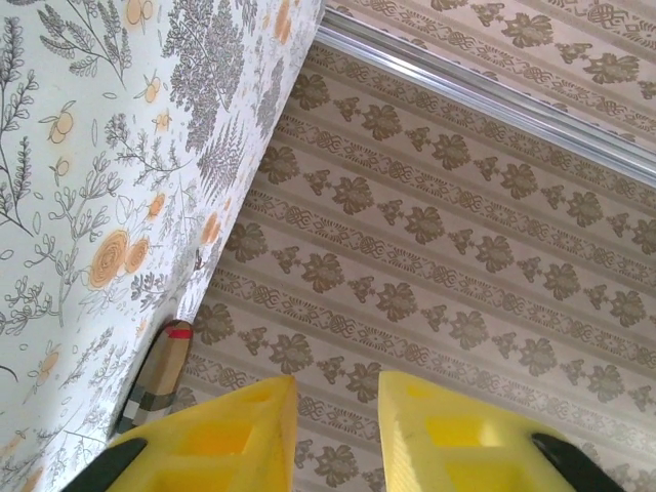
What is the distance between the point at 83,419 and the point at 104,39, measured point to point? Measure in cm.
28.2 centimeters
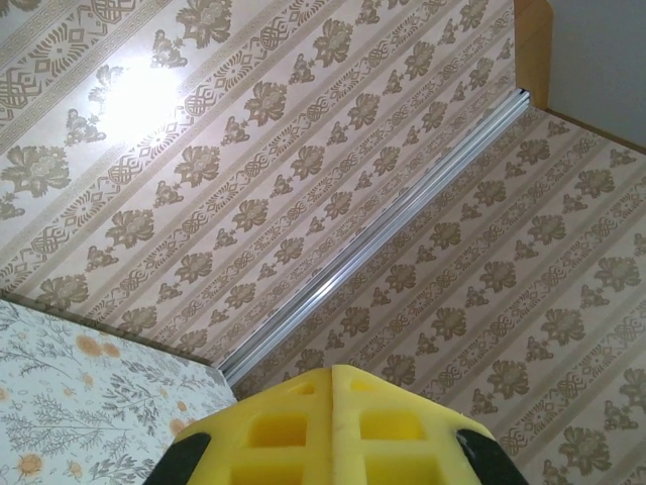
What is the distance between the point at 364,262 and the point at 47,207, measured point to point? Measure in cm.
61.2 centimeters
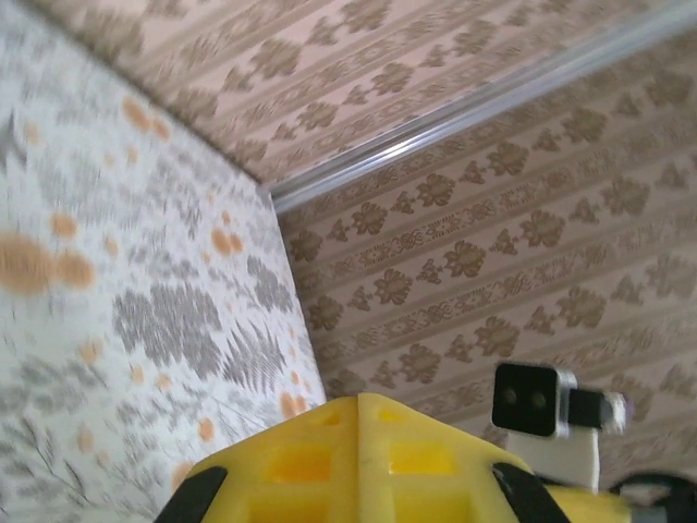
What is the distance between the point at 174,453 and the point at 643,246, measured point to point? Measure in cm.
69.4 centimeters
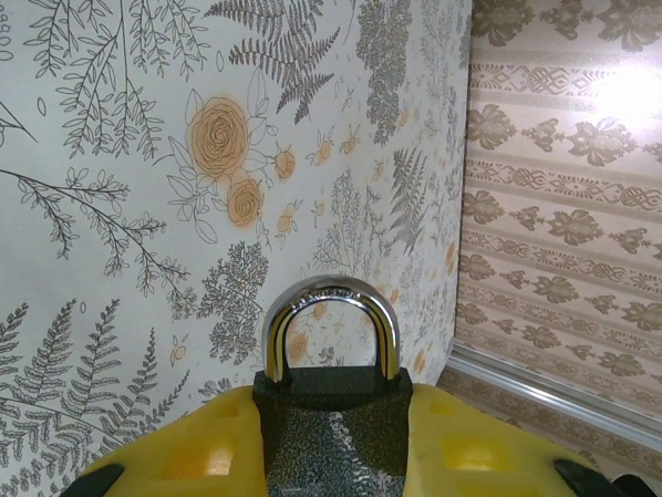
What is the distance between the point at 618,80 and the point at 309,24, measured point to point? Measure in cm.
39.8 centimeters
